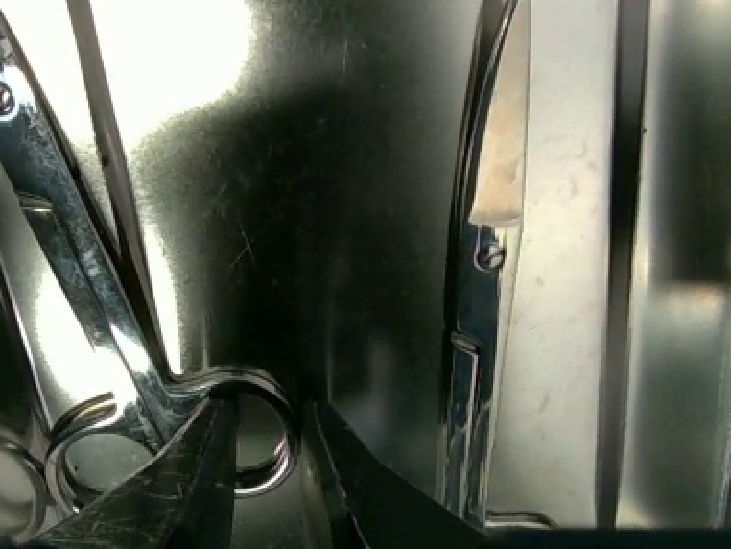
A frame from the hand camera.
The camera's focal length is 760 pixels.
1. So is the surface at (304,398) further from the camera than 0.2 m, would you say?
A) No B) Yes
A)
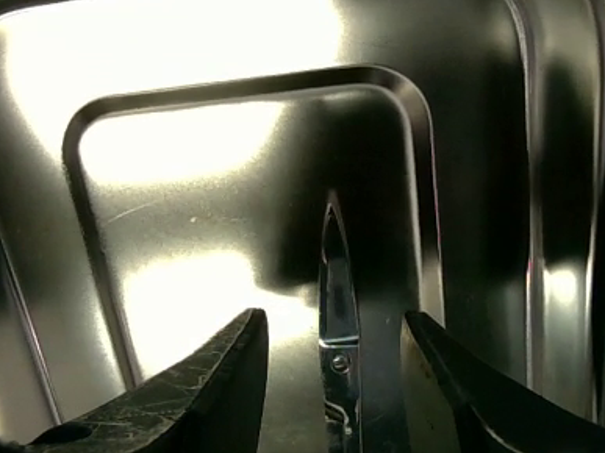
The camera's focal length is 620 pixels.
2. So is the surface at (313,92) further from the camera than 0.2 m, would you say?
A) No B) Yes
A)
